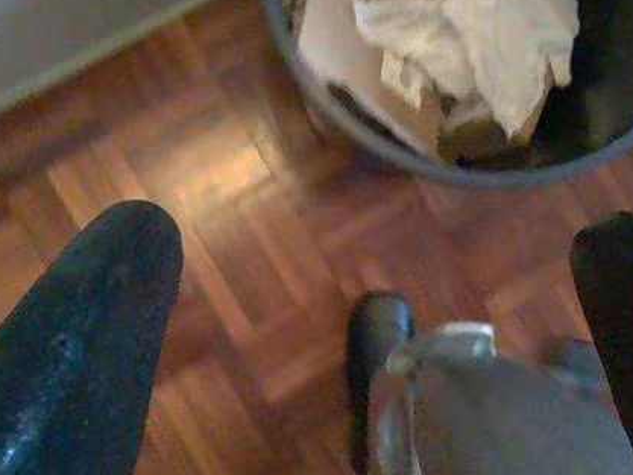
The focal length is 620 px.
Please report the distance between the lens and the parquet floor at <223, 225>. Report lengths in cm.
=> approx. 63.9 cm
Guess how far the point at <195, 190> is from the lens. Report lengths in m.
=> approx. 0.637 m
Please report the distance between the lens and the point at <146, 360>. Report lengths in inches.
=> approx. 3.5 in
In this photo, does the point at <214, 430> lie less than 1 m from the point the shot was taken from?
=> yes
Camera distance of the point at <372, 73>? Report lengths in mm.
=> approx. 484 mm
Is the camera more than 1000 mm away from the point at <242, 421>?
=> no
